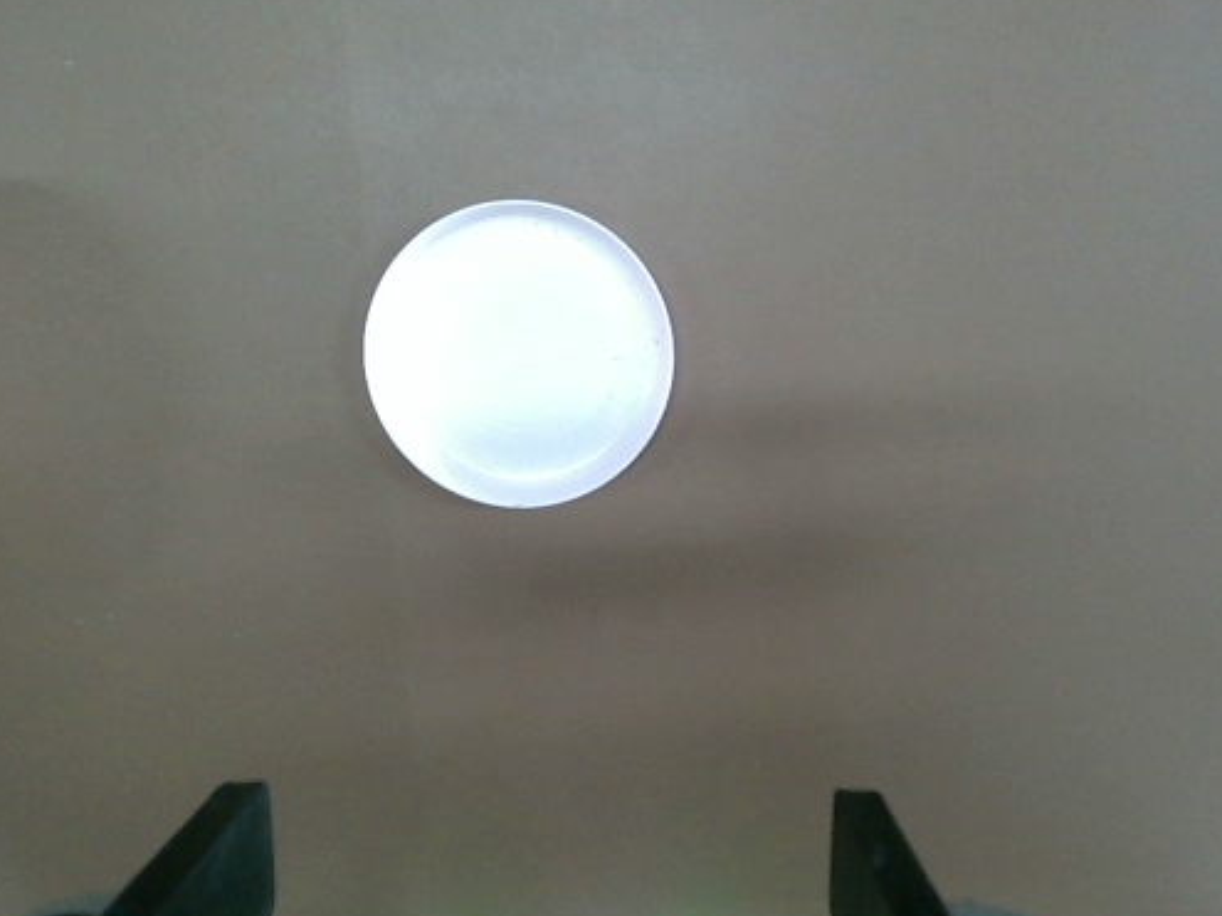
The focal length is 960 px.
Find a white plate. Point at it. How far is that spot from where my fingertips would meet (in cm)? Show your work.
Where the fingertips would meet: at (560, 811), depth ≈ 16.4 cm
White plate: at (514, 324), depth ≈ 58.4 cm
Forward = object depth − fingertip depth = 58.4 − 16.4 = 42.0 cm
Right of the fingertips ≈ -5.5 cm
Down from the fingertips ≈ -14.4 cm
Distance = √(forward² + right² + down²) = √(42.0² + (-5.5)² + (-14.4)²) = 44.7 cm
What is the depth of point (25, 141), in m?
0.554
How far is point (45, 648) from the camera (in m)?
0.632
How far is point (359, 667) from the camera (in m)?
0.639
